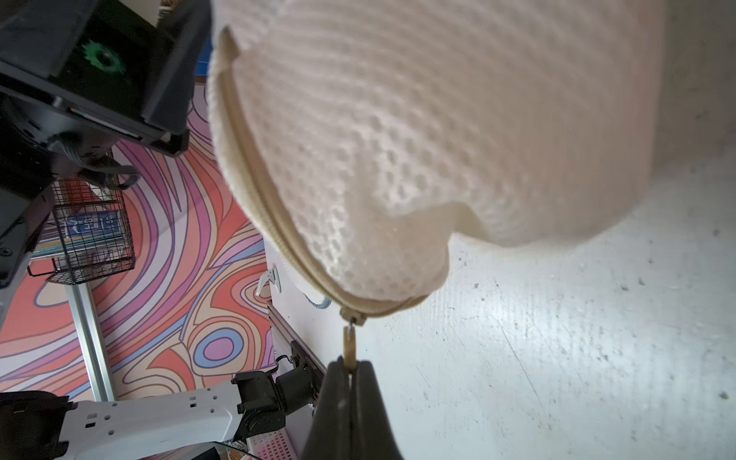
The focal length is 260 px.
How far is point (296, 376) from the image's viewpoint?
475mm

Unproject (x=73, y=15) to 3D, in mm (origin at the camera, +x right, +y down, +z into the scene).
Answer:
(-115, -81, 104)

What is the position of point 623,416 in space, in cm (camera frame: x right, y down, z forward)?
(13.4, 8.7, 12.8)

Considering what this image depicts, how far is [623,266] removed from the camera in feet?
0.39

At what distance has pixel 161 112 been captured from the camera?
5.87 inches

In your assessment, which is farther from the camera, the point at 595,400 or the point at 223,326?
the point at 223,326

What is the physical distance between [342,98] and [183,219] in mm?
702

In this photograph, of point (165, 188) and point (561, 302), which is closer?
point (561, 302)

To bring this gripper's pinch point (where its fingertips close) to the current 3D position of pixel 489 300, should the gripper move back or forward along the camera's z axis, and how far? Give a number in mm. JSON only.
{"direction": "forward", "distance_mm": 83}

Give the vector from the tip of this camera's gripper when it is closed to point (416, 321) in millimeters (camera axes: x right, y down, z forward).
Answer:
(56, 30, 148)

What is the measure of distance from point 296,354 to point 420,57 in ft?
1.92

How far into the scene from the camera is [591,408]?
139mm

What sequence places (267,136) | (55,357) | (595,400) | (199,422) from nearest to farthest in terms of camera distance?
1. (267,136)
2. (595,400)
3. (199,422)
4. (55,357)

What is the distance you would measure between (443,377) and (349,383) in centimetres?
17.8

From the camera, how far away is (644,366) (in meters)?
0.12

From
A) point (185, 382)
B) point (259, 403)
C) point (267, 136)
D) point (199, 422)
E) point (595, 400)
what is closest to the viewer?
point (267, 136)

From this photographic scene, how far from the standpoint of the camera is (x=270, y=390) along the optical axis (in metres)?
0.44

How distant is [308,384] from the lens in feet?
1.55

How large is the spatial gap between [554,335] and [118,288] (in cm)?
76.9

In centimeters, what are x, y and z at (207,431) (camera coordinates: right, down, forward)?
(-21.4, 27.1, 37.1)

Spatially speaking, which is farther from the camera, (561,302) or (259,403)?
(259,403)

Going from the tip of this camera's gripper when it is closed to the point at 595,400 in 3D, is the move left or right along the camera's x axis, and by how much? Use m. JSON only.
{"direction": "right", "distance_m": 0.127}

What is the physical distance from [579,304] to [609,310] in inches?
0.46

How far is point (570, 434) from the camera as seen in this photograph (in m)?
0.15

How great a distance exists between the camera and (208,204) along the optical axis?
25.29 inches

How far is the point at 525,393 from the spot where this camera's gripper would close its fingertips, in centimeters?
14.0

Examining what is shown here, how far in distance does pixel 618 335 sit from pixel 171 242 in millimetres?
748
